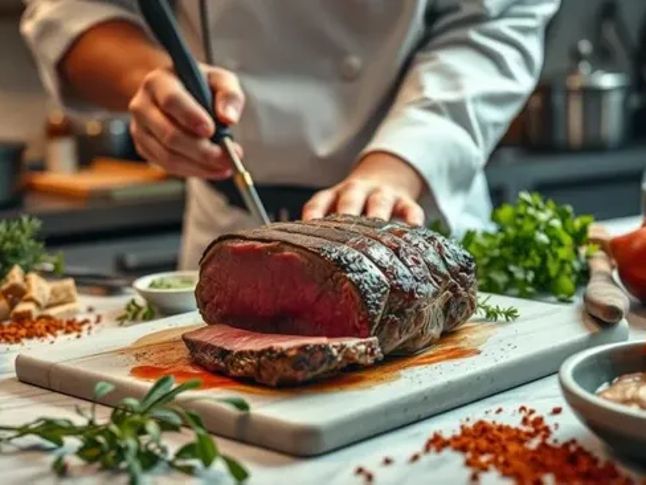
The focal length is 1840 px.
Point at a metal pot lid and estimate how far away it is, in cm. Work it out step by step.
Position in the image: (592, 72)
Edges: (573, 57), (625, 86)
Size in pixels = √((625 - 573)² + (86 - 57)²) = 60 px
Real size ≈ 9.3 cm
Distance = focal length · real size / size in pixels = 1840 · 9.3 / 60 = 285.2 cm
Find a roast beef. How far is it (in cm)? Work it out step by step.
Position in the image: (332, 285)
Edges: (195, 293), (475, 280)
Size in pixels = √((475 - 195)² + (293 - 280)²) = 280 px
Real size ≈ 21.9 cm
Distance = focal length · real size / size in pixels = 1840 · 21.9 / 280 = 143.9 cm
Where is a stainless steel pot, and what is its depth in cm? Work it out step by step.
Position in the image: (580, 109)
Edges: (524, 134), (629, 86)
Size in pixels = √((629 - 524)² + (134 - 86)²) = 115 px
Real size ≈ 18.3 cm
Distance = focal length · real size / size in pixels = 1840 · 18.3 / 115 = 292.8 cm
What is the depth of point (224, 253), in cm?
147.0
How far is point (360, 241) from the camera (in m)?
1.438
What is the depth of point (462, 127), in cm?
190.5
